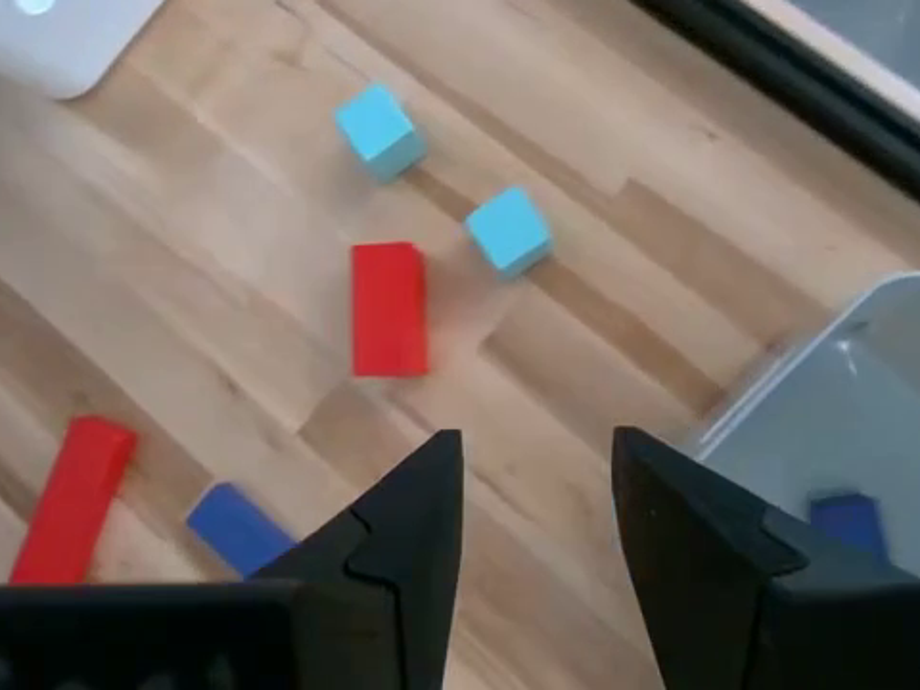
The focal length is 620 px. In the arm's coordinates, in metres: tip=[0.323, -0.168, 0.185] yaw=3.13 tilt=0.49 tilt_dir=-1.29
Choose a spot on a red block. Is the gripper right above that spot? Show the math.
Red block: at (96, 451)
Where the gripper would land: (568, 430)
Error right in the image ≈ -0.234 m
Error up in the image ≈ -0.013 m
Image right, in the arm's axes = (cos(yaw), sin(yaw)) = (cos(3.13), sin(3.13)) = (-1.000, 0.012)
Image up, in the arm's axes = (-sin(yaw), cos(yaw)) = (-0.012, -1.000)
Move = error right × image right + error up × image up = -0.234 × (-1.000, 0.012) + (-0.013) × (-0.012, -1.000) = (0.234, 0.010) m
New position = tip + move = (0.323, -0.168) + (0.234, 0.010) = (0.557, -0.158) m
Distance to move = √(0.234² + 0.010²) = 0.234 m
Lined up (within 0.02 m)? 0.234 ≥ 0.02, so no
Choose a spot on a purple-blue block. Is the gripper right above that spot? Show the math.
Purple-blue block: at (229, 520)
Where the gripper would land: (568, 430)
Error right in the image ≈ -0.164 m
Error up in the image ≈ -0.045 m
Image right, in the arm's axes = (cos(yaw), sin(yaw)) = (cos(3.13), sin(3.13)) = (-1.000, 0.012)
Image up, in the arm's axes = (-sin(yaw), cos(yaw)) = (-0.012, -1.000)
Move = error right × image right + error up × image up = -0.164 × (-1.000, 0.012) + (-0.045) × (-0.012, -1.000) = (0.165, 0.043) m
New position = tip + move = (0.323, -0.168) + (0.165, 0.043) = (0.488, -0.125) m
Distance to move = √(0.165² + 0.043²) = 0.171 m
Lined up (within 0.02 m)? 0.171 ≥ 0.02, so no
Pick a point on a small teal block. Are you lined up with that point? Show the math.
Small teal block: at (378, 127)
Where the gripper would land: (568, 430)
Error right in the image ≈ -0.086 m
Error up in the image ≈ 0.141 m
Image right, in the arm's axes = (cos(yaw), sin(yaw)) = (cos(3.13), sin(3.13)) = (-1.000, 0.012)
Image up, in the arm's axes = (-sin(yaw), cos(yaw)) = (-0.012, -1.000)
Move = error right × image right + error up × image up = -0.086 × (-1.000, 0.012) + 0.141 × (-0.012, -1.000) = (0.084, -0.142) m
New position = tip + move = (0.323, -0.168) + (0.084, -0.142) = (0.407, -0.310) m
Distance to move = √(0.084² + (-0.142)²) = 0.165 m
Lined up (within 0.02 m)? 0.165 ≥ 0.02, so no
